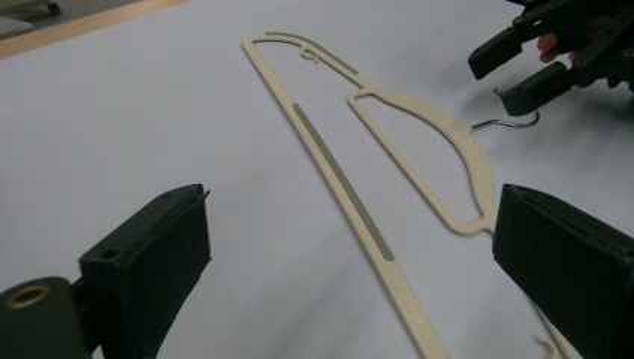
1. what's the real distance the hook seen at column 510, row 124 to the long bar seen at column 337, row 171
0.155 metres
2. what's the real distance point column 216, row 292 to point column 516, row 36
0.286 metres
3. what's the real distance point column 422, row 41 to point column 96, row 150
0.329 metres
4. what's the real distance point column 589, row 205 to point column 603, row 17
0.138 metres
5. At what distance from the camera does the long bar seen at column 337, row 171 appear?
0.226 metres
